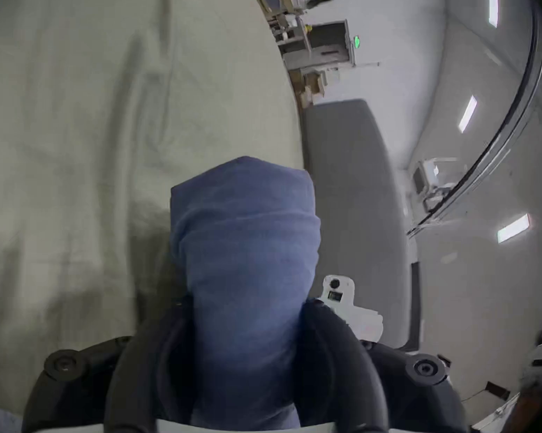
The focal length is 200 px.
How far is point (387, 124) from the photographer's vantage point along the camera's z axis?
7.03m

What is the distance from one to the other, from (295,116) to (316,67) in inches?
233.57

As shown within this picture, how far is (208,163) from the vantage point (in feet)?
0.67

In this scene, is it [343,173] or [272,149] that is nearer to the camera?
[272,149]

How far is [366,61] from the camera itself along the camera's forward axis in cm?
453.1

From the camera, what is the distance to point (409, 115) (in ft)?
20.57

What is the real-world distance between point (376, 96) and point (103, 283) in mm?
8249

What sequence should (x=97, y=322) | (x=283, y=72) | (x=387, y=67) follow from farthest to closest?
(x=387, y=67), (x=283, y=72), (x=97, y=322)

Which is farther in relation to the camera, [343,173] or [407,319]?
[343,173]

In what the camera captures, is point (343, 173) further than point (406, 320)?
Yes

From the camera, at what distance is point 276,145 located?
0.51 m

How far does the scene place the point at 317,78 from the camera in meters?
4.81

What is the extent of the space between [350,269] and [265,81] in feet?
2.60

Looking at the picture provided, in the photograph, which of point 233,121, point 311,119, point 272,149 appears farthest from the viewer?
point 311,119

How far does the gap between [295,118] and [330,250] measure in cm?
71.7

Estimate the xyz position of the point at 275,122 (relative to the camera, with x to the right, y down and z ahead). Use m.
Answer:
(0.017, -0.265, 0.523)

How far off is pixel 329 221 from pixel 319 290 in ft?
1.07

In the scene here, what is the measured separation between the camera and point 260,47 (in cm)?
46.6

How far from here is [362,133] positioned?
1045 millimetres

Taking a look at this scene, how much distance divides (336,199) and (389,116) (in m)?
8.23

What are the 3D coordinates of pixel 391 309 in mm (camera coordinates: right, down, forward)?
(529, 399, 706)

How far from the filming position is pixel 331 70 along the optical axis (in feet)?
16.57

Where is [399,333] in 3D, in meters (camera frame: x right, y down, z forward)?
(0.569, 0.503, 0.653)
